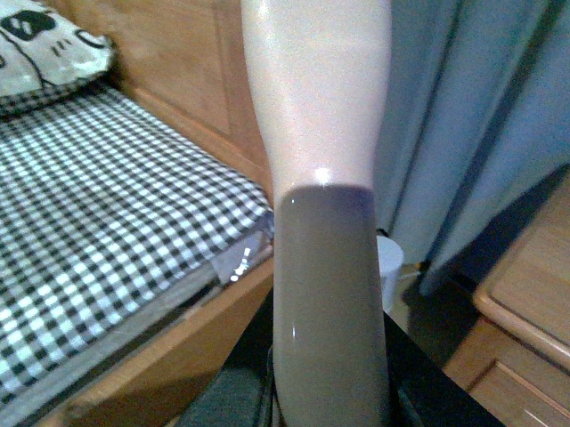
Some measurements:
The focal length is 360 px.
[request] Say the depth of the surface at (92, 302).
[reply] 40.4 cm.
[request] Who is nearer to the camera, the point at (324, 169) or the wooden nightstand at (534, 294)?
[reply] The point at (324, 169).
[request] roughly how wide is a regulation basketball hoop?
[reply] A regulation basketball hoop is about 46 cm (18 inches) across on the inside.
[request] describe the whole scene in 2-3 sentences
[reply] A bedroom with a bed on the left, covered in a black and white checked sheet with a patterned pillow at the top. Blue fabric hangs at the back right, with wooden furniture at the right edge. A long white and grey object fills the middle foreground, with dark parts at the bottom.
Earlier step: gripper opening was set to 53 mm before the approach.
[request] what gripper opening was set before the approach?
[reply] 53 mm
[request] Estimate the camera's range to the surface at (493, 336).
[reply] 39.7 cm.
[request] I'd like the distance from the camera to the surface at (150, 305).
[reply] 41.3 cm.
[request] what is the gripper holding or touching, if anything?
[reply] Seemingly a long white and grey object
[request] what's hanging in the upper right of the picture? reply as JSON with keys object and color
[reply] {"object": "curtain", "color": "blue"}
